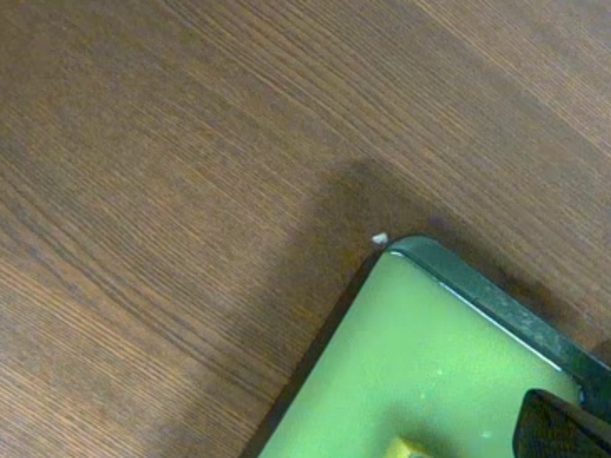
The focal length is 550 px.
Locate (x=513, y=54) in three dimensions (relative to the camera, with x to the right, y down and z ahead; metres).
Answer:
(0.141, -0.120, 0.386)

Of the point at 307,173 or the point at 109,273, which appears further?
the point at 307,173

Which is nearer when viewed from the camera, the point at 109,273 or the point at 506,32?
the point at 109,273

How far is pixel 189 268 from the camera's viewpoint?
315 millimetres

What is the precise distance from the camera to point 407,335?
1.119ft

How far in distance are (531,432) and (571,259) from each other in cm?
32.2

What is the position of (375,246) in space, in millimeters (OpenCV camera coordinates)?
(43, 11, 347)

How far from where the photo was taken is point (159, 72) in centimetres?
32.0

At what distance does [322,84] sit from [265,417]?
208 mm

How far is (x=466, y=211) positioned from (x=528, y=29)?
0.139 meters

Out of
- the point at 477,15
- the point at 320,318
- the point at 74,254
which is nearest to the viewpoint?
the point at 74,254

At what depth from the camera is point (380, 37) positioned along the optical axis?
361 millimetres

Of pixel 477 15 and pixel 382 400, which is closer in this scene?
pixel 382 400

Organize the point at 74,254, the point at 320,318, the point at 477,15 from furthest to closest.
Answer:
1. the point at 477,15
2. the point at 320,318
3. the point at 74,254

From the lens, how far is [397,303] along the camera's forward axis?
0.341 m

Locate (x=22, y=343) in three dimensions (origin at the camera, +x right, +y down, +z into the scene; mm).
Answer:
(-157, 64, 287)

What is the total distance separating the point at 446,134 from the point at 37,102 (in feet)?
0.837

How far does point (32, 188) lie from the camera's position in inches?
11.62

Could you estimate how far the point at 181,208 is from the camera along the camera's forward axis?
317mm

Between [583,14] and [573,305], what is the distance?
20.6cm

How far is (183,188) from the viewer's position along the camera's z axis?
1.044 ft

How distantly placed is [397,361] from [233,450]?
0.112 meters

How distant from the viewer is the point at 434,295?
1.141ft
